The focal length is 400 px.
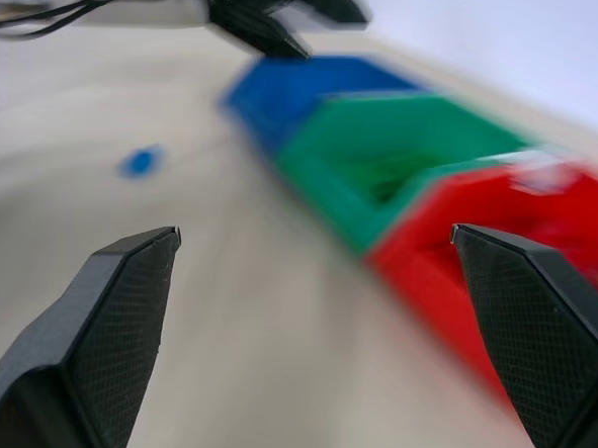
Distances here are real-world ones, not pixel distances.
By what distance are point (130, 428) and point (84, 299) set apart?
2.6cm

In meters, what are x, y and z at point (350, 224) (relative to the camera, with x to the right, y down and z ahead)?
(0.033, 0.000, 0.258)

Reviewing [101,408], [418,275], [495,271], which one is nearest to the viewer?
[101,408]

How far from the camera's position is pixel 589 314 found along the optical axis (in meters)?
0.062

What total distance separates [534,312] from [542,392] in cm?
1.3

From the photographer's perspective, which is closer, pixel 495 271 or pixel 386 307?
pixel 495 271

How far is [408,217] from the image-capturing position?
227 mm

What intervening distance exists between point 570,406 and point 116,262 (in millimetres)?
79

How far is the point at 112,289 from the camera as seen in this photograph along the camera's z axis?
0.067 meters

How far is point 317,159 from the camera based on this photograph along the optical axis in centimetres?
29.2

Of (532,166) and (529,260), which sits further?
(532,166)

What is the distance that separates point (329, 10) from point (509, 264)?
0.292 meters

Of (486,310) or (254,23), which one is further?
(254,23)

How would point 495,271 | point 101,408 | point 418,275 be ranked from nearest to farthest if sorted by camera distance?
point 101,408 < point 495,271 < point 418,275

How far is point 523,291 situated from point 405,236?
0.155 m

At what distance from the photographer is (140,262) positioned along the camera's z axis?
0.078 m

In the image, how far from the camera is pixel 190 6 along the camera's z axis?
290 mm

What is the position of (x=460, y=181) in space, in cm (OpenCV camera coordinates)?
(9.2, -2.4, 22.5)

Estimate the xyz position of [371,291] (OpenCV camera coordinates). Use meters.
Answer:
(0.046, 0.043, 0.253)

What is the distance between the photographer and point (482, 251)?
0.089 metres

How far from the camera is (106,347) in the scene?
2.53 inches

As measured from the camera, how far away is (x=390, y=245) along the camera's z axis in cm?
23.0

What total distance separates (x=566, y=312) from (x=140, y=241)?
0.080 metres
